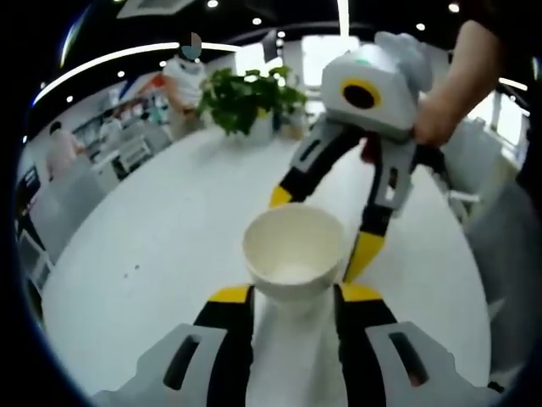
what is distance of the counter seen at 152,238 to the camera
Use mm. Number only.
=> 282
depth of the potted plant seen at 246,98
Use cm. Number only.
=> 44.9
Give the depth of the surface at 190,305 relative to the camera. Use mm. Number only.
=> 185
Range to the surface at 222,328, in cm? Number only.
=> 6.1
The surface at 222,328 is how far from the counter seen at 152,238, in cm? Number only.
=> 33.1
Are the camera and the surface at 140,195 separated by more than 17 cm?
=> Yes.
